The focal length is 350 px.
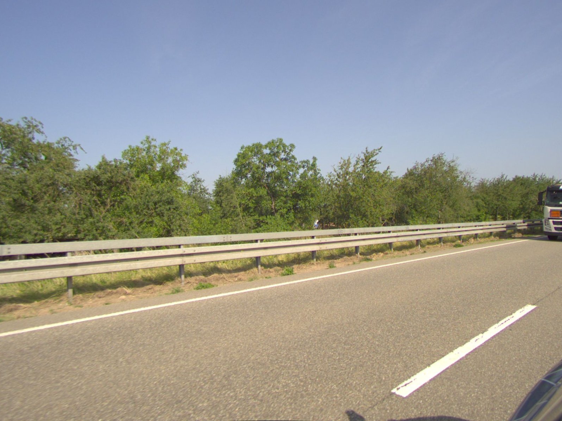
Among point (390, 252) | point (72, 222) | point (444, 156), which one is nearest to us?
point (390, 252)

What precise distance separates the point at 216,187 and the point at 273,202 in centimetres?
1140

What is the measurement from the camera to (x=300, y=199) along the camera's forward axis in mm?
41455

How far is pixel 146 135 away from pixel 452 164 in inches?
1701

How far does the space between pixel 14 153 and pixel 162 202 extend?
11534mm

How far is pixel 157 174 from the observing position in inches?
1266

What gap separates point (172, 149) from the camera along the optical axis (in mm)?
30443

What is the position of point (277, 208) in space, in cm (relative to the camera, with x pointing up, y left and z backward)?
(25, 39, -4034)

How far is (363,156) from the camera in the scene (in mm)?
38400

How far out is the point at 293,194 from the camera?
42704 millimetres

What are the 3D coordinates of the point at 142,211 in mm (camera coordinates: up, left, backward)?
(-78, 8960, -22379)

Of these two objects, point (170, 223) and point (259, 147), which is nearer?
point (170, 223)

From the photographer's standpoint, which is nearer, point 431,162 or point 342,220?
point 342,220

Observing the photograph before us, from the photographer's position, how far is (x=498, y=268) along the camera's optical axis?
29.6 feet

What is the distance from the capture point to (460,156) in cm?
5719

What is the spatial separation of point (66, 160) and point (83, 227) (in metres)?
9.86

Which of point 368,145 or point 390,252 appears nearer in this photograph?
point 390,252

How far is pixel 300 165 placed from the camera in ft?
142

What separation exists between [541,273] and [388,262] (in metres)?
3.41

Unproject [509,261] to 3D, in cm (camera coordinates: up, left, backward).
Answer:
(-140, -651, -1014)

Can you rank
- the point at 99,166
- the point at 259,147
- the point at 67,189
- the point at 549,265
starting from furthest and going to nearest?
the point at 259,147 > the point at 99,166 > the point at 67,189 > the point at 549,265

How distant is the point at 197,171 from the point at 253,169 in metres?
11.4

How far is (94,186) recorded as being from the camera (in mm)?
22462
